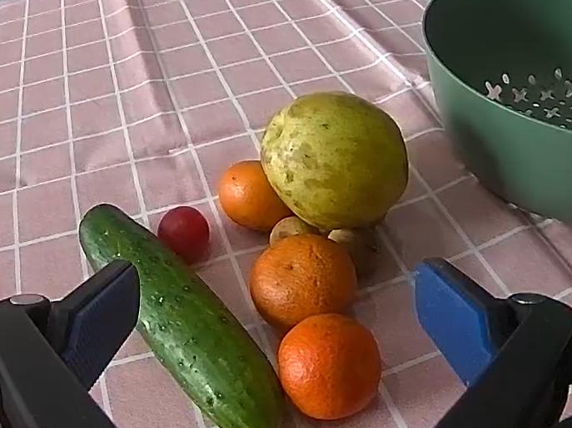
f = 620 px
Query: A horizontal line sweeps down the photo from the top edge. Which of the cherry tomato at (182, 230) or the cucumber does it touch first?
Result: the cherry tomato
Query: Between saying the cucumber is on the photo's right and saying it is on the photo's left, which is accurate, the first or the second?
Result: the second
